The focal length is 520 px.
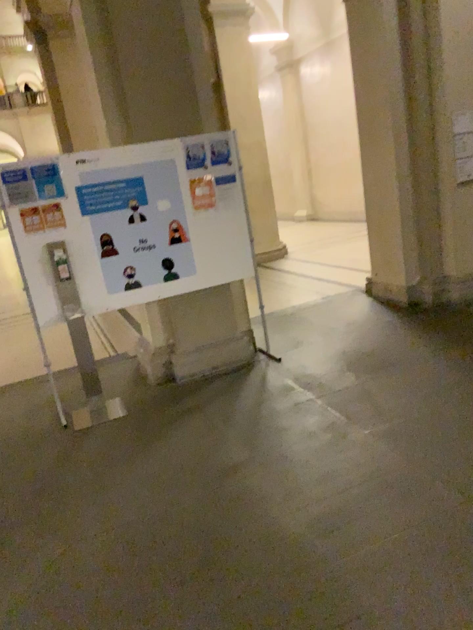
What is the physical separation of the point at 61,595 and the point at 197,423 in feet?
5.02

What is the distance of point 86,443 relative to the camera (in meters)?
3.56

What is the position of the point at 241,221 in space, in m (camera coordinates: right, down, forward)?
(0.05, -0.73, 4.41)

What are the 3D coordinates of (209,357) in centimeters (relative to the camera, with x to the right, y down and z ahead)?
(-22, 42, 451)

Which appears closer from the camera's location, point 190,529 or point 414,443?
point 190,529

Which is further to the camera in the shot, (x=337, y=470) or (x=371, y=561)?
(x=337, y=470)

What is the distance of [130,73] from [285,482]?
309cm

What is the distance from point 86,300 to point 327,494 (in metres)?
2.33

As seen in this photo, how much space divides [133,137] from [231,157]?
2.64 ft

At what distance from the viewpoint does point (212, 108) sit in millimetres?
4336

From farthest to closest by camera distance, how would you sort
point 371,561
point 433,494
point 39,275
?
point 39,275, point 433,494, point 371,561

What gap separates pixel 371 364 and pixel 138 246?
2.05 meters

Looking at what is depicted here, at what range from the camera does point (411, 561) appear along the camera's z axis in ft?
6.82

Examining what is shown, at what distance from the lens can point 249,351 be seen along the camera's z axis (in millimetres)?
4656

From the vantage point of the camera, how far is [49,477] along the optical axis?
3.19 m

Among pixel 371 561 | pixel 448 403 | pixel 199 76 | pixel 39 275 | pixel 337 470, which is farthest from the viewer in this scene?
pixel 199 76

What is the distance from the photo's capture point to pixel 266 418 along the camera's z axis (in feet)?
11.5

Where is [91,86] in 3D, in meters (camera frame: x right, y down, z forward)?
(-1.14, -1.75, 4.11)

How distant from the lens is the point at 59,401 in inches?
172

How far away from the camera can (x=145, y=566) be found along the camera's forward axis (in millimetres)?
2305

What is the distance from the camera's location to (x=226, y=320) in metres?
4.57

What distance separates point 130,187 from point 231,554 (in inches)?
108

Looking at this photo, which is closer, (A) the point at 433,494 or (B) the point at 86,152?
(A) the point at 433,494
